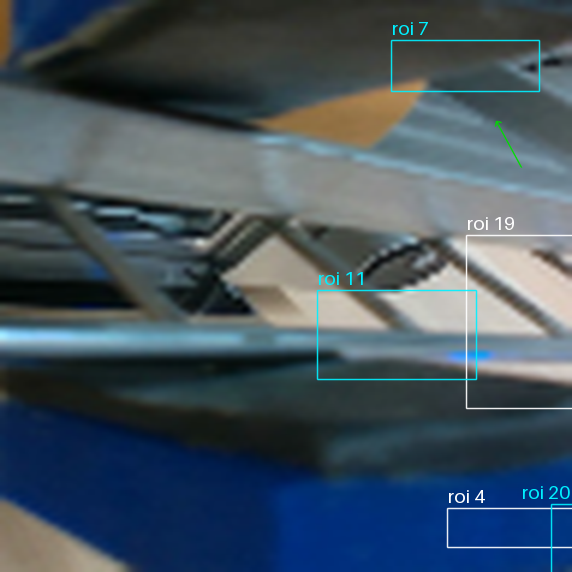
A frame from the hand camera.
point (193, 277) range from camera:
28.1 cm
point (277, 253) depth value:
28.5 cm
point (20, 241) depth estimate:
24.6 cm
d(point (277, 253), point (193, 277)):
2.6 cm
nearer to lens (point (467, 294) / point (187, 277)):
point (187, 277)
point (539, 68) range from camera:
25.5 cm
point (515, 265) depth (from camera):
47.9 cm
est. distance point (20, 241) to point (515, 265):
29.4 cm
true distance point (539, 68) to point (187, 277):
12.1 cm
